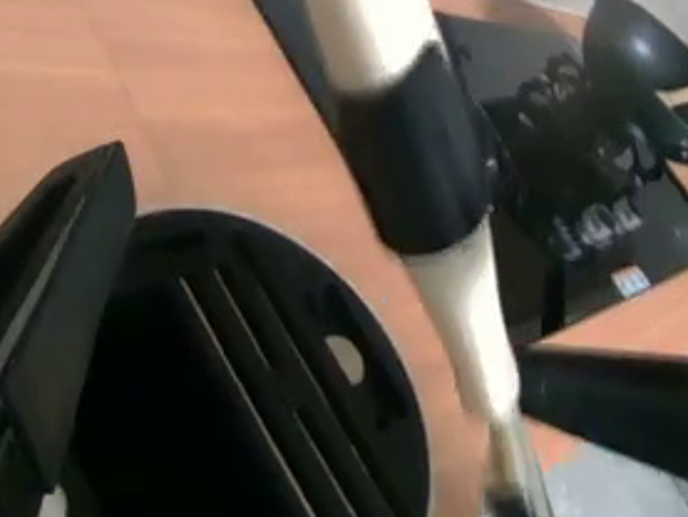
- Depth to the spot at pixel (224, 242), please. Report lengths in centimetres. Leave out the unit.
= 27.0
- Length of the straight line joining the spot at pixel (269, 423) and the spot at pixel (358, 359) in centimetres? Leave out the unit.
= 4.7
- For this image, determine the depth of the spot at pixel (413, 471). Report lengths in centimetres. Leave out the unit.
= 27.1
- how far away is the spot at pixel (358, 359) from the camera in this shot
Report lengths in centimetres. Leave out the unit.
= 28.2
